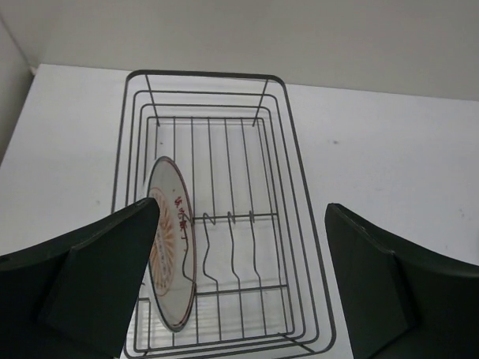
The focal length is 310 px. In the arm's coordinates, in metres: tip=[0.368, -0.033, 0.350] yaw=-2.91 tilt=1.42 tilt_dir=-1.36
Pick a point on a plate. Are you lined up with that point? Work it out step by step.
Plate: pixel (170, 272)
Going straight down, the gripper lands at: (207, 303)
Offset right in the image ≈ -0.048 m
Offset up in the image ≈ 0.019 m
Image right, in the arm's axes = (cos(yaw), sin(yaw)) = (cos(-2.91), sin(-2.91)) = (-0.973, -0.230)
Image up, in the arm's axes = (-sin(yaw), cos(yaw)) = (0.230, -0.973)
Move = offset right × image right + offset up × image up = -0.048 × (-0.973, -0.230) + 0.019 × (0.230, -0.973) = (0.051, -0.007) m
Goal = tip + move = (0.368, -0.033) + (0.051, -0.007) = (0.419, -0.040) m
Length of the move = √(0.051² + (-0.007)²) = 0.051 m
Lined up (within 0.02 m)? 0.051 ≥ 0.02, so no
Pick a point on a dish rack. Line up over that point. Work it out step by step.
Dish rack: pixel (225, 125)
Going straight down, the gripper lands at: (207, 303)
Offset right in the image ≈ 0.007 m
Offset up in the image ≈ 0.310 m
Image right, in the arm's axes = (cos(yaw), sin(yaw)) = (cos(-2.91), sin(-2.91)) = (-0.973, -0.230)
Image up, in the arm's axes = (-sin(yaw), cos(yaw)) = (0.230, -0.973)
Move = offset right × image right + offset up × image up = 0.007 × (-0.973, -0.230) + 0.310 × (0.230, -0.973) = (0.064, -0.303) m
Goal = tip + move = (0.368, -0.033) + (0.064, -0.303) = (0.432, -0.336) m
Length of the move = √(0.064² + (-0.303)²) = 0.310 m
Already lined up (within 0.02 m)? 0.310 ≥ 0.02, so no
